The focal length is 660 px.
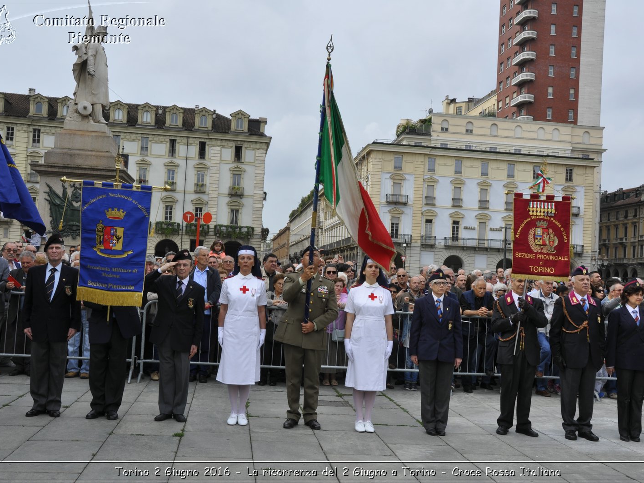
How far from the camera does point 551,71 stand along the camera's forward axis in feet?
251

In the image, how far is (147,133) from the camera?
67.7 m

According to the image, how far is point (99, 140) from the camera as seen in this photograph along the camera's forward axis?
1551cm

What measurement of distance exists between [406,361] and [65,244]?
349 inches

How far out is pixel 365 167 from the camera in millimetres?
73652

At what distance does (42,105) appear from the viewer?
65.2m

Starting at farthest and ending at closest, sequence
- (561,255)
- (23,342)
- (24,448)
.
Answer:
(23,342)
(561,255)
(24,448)

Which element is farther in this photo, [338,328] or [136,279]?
[338,328]

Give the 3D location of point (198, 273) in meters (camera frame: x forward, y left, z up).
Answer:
(10.53, 1.95, -0.51)

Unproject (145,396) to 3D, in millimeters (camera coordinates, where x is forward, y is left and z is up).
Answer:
(9118, 2407, -2112)

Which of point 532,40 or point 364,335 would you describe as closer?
point 364,335

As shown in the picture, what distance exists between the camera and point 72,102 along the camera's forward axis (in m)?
15.8

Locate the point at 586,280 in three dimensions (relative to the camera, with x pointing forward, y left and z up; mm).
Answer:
(8294, -3339, -487)

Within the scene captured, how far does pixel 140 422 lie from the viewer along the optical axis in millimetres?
7491

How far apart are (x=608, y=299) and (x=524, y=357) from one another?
4414 millimetres

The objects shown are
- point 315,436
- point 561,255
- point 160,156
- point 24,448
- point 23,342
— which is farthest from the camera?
point 160,156

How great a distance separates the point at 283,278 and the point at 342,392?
2031 mm

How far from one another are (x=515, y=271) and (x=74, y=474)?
220 inches

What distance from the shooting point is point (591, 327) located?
27.0 ft

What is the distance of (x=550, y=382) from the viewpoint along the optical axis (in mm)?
11807

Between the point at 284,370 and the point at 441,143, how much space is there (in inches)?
2620

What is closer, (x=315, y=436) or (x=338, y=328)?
(x=315, y=436)

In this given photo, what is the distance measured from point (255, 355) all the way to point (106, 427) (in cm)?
178
